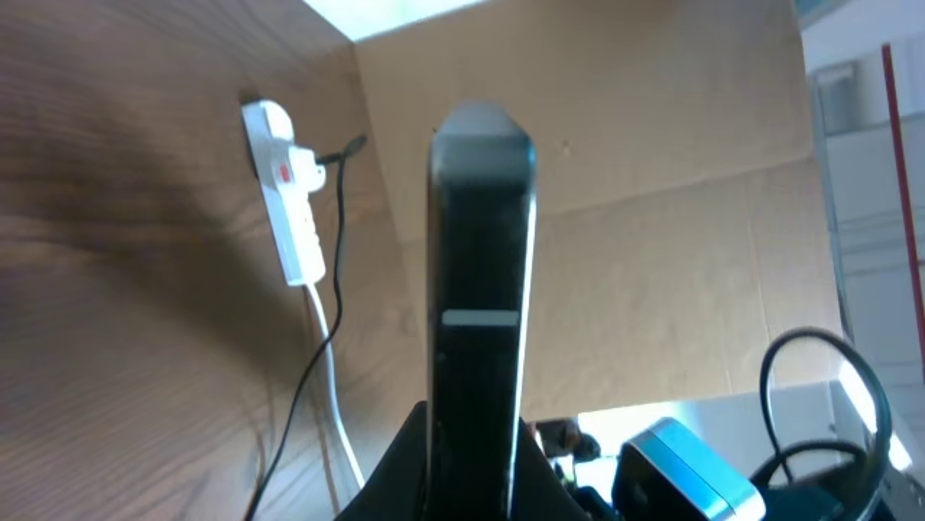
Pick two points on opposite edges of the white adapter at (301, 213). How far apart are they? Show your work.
Real size ~ 20.7 cm
Endpoints: (272, 101), (319, 278)
Apparent size = sqrt((319 - 272)**2 + (278 - 101)**2) = 183 px
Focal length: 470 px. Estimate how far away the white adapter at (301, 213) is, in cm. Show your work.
Distance = focal length * real size / apparent size = 470 * 20.7 / 183 = 53.2 cm
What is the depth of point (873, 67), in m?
2.828
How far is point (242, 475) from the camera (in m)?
0.408
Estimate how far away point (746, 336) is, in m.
0.875
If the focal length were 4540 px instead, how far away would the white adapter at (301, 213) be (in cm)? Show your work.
Distance = focal length * real size / apparent size = 4540 * 20.7 / 183 = 513.5 cm
